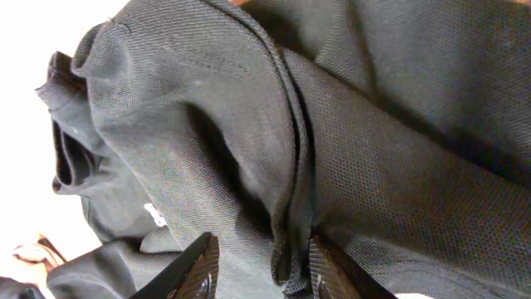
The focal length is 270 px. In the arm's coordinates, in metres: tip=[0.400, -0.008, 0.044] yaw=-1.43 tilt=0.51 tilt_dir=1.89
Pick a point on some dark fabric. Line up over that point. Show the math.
Dark fabric: at (297, 116)
Where the gripper would land: (273, 231)
Gap right in the picture: about 0.003 m
Gap up in the picture: about 0.043 m
Picture right, in the arm's axes = (cos(yaw), sin(yaw)) = (cos(-1.43), sin(-1.43)) = (0.140, -0.990)
Picture up, in the arm's axes = (-sin(yaw), cos(yaw)) = (0.990, 0.140)
Move = gap right * picture right + gap up * picture up = 0.003 * (0.140, -0.990) + 0.043 * (0.990, 0.140) = (0.043, 0.003) m
New position = tip + move = (0.400, -0.008) + (0.043, 0.003) = (0.443, -0.005) m
Length of the move = sqrt(0.043^2 + 0.003^2) = 0.043 m
Lined up to begin with (within 0.02 m)? 0.043 >= 0.02, so no
